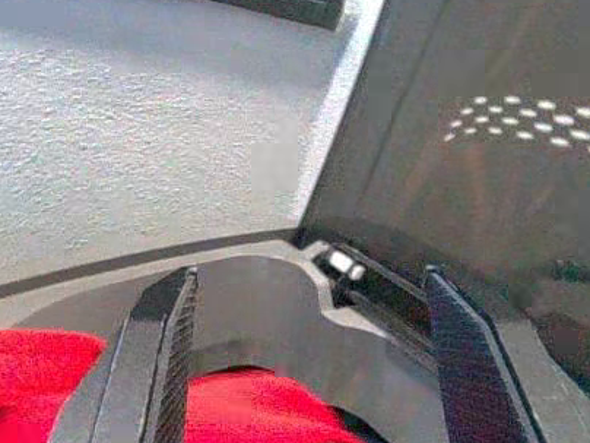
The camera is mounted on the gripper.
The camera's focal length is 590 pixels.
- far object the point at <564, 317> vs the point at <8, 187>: The point at <8, 187>
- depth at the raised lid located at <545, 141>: 0.34 meters
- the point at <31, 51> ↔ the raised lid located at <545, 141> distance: 0.37 meters
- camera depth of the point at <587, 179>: 0.32 meters
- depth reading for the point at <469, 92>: 0.37 meters
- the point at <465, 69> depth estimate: 0.37 meters
